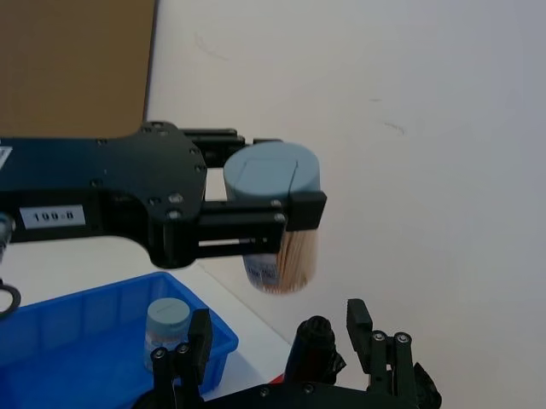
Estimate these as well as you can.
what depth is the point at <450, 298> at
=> 0.355 m
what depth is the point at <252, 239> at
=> 0.144 m
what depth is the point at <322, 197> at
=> 0.159 m
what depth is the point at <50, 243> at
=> 0.635 m
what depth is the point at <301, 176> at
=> 0.166 m
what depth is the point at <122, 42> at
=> 0.690 m
